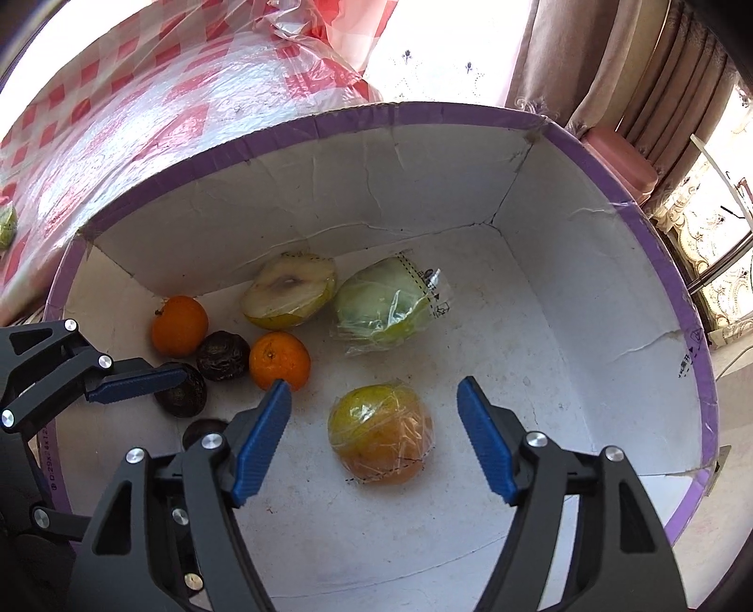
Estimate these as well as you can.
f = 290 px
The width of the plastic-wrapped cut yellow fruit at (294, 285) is 6.0 cm.
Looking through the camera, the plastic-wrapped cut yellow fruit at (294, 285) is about 17.1 cm away.
